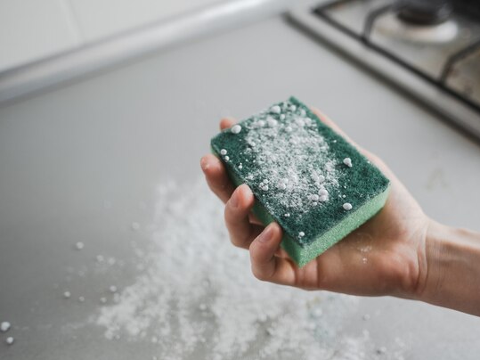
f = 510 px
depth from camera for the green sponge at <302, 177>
About 28.1 cm.

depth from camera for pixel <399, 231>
About 29.7 cm.

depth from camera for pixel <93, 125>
About 38.3 cm.

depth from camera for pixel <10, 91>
About 38.0 cm.

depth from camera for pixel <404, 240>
About 29.5 cm.

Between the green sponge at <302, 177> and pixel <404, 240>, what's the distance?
7.1 cm

